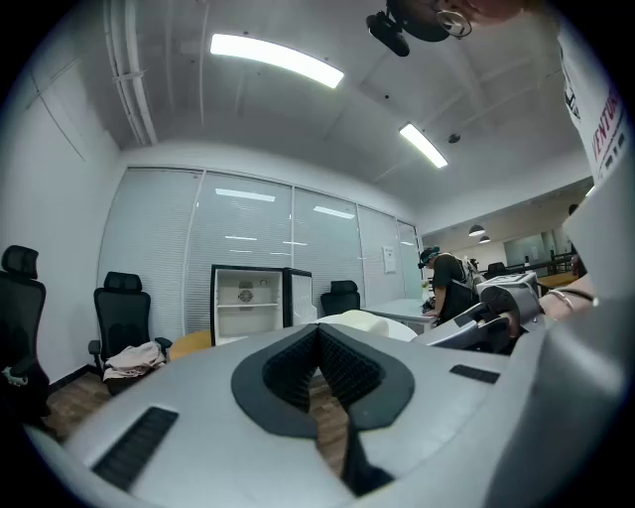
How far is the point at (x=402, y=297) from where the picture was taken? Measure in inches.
96.7 inches

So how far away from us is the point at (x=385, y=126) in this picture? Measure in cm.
200.3 centimetres

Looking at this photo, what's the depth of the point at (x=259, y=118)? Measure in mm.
1789 millimetres

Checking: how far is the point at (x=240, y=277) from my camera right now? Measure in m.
0.916 metres

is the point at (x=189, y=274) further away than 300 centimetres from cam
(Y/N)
N

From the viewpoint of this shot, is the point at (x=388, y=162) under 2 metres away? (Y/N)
N

